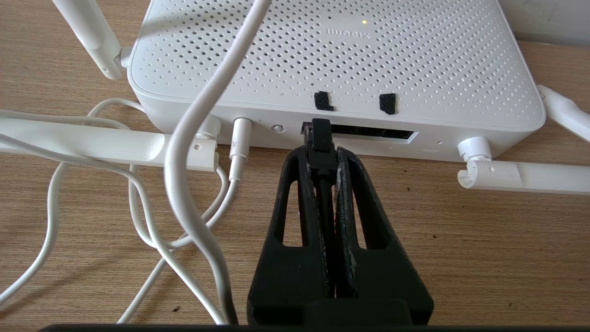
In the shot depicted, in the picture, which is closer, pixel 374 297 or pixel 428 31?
pixel 374 297

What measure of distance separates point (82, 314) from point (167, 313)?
0.106ft

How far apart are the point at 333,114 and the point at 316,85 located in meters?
0.016

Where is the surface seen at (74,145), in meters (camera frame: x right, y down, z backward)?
(-0.089, -0.009, -0.119)

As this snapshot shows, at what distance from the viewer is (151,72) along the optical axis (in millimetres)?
127

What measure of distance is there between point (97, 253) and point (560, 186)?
0.207m

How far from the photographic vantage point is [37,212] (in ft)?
0.423

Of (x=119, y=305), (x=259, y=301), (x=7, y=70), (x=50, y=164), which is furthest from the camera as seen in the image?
(x=7, y=70)

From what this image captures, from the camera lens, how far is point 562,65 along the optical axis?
210mm

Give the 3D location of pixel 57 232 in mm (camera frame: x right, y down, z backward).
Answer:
(-101, 27, -125)

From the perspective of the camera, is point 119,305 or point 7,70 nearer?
point 119,305

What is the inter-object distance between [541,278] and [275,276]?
0.454 feet

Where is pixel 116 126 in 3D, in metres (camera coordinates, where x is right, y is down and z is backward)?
(-0.087, -0.021, -0.144)

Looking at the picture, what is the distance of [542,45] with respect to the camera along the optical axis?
217 millimetres

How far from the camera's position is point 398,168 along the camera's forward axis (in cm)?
15.8

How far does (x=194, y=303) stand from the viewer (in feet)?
0.396

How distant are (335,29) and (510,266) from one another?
0.465 ft

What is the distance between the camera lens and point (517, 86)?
0.147m

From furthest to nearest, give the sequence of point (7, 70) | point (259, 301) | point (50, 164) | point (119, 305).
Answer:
point (7, 70)
point (50, 164)
point (119, 305)
point (259, 301)

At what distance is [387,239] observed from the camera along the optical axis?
0.274 ft

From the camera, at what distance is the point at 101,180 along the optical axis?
0.451ft

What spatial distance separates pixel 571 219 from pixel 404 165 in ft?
0.292
